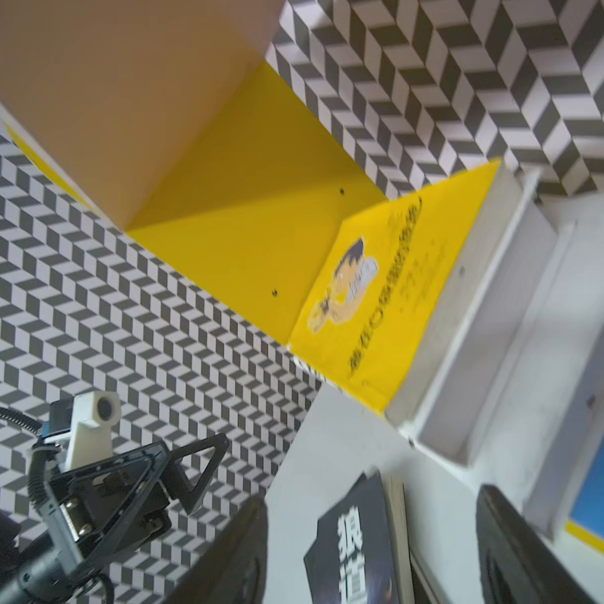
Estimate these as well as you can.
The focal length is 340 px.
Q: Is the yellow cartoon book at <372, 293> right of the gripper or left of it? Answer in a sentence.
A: I'm going with right.
